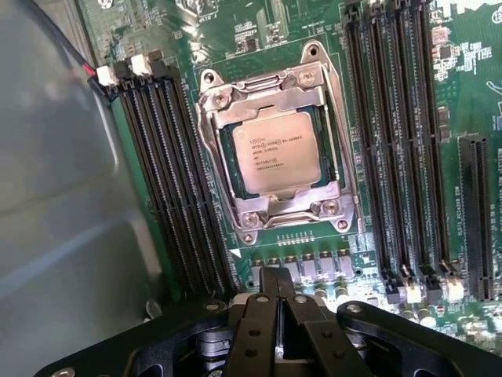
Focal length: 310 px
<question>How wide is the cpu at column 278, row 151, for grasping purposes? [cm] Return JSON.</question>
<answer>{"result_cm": 4.4}</answer>
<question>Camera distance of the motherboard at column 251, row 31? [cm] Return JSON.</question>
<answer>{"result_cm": 15.9}</answer>
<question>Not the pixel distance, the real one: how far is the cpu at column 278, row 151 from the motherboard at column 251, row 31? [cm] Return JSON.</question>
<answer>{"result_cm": 6.4}</answer>
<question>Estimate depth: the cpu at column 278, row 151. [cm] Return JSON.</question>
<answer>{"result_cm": 16.5}</answer>
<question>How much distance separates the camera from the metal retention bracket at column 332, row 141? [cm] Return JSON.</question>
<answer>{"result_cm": 16.3}</answer>
